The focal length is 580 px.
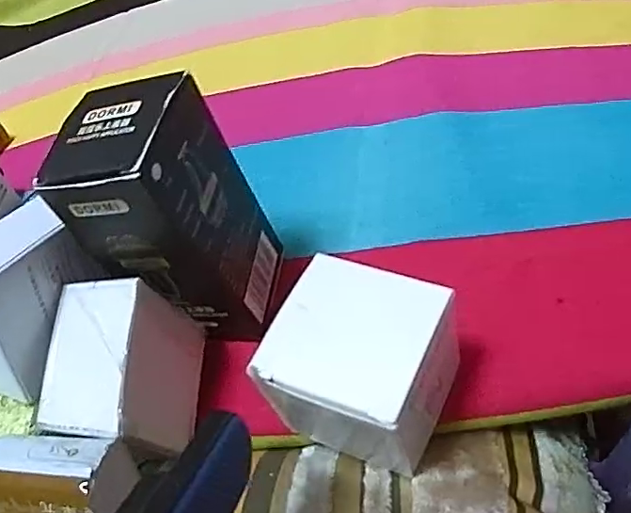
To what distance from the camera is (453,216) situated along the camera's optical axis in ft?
0.66

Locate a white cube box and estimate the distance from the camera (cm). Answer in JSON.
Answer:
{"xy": [358, 372], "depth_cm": 13.4}

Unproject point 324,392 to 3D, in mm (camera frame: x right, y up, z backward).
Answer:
(2, -32, -134)

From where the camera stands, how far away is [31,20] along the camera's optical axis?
0.42 metres

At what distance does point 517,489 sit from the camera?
147 millimetres

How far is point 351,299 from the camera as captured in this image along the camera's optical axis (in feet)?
0.48

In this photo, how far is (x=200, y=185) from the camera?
156 millimetres

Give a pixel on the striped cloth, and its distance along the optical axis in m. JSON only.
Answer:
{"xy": [528, 146], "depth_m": 0.212}

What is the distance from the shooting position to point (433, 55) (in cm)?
25.8

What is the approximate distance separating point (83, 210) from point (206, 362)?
7.1cm

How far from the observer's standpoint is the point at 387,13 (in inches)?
11.32

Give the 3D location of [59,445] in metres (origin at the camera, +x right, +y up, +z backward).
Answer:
(-0.070, -0.048, -0.137)

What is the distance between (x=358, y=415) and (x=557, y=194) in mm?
118

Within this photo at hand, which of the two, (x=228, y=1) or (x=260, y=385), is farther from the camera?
(x=228, y=1)

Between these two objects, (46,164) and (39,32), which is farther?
(39,32)

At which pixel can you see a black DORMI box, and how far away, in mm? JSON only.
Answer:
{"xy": [170, 202], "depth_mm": 145}

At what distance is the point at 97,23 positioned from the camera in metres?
0.38

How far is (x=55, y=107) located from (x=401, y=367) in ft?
0.94

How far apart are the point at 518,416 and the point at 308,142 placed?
142mm

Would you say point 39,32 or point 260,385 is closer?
point 260,385
